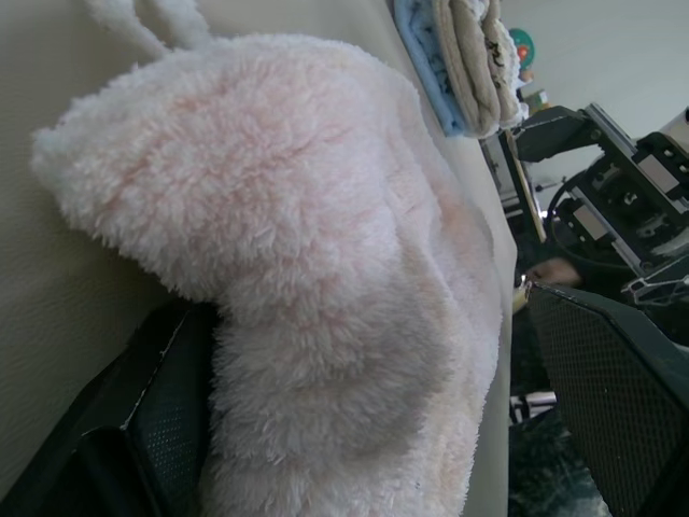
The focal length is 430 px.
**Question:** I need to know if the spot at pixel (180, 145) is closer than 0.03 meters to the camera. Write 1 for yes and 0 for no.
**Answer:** 0

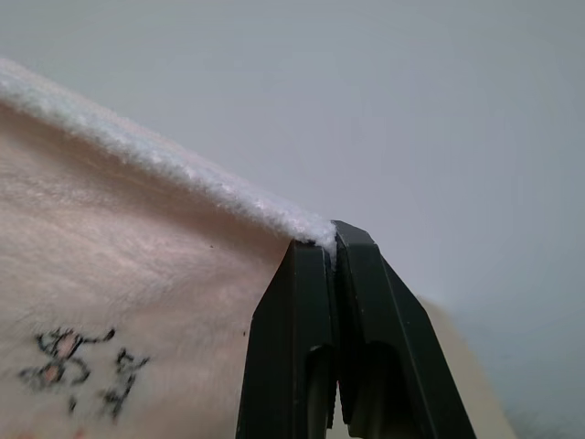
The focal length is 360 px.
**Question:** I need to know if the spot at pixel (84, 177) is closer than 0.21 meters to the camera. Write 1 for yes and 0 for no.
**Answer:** 1

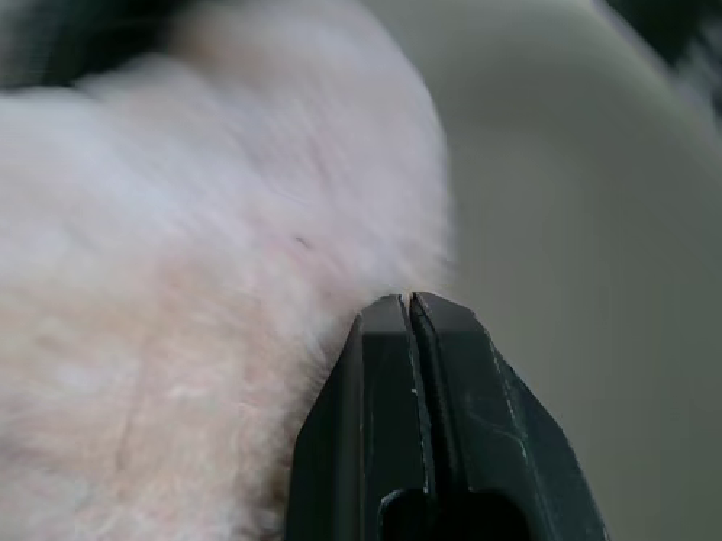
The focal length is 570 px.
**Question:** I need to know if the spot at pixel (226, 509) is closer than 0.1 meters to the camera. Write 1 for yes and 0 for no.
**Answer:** 1

